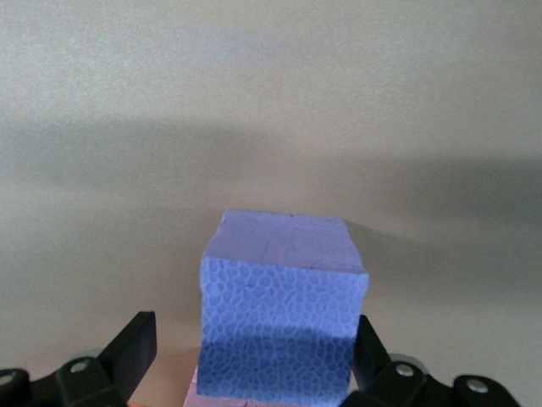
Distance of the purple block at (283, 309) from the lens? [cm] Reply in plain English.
In camera coordinates, the purple block at (283, 309) has a depth of 12.1 centimetres.
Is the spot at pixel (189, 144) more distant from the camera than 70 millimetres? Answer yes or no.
yes
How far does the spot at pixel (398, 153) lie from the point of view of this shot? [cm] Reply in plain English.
Relative to the camera, the spot at pixel (398, 153) sits at a depth of 15.9 centimetres.
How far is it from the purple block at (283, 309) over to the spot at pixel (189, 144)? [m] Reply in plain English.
The distance separating the purple block at (283, 309) and the spot at pixel (189, 144) is roughly 0.091 metres.
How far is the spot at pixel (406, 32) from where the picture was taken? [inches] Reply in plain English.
The range from the camera to the spot at pixel (406, 32) is 5.7 inches.
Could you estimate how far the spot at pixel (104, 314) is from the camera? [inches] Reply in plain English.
The camera sees the spot at pixel (104, 314) at a depth of 7.4 inches.
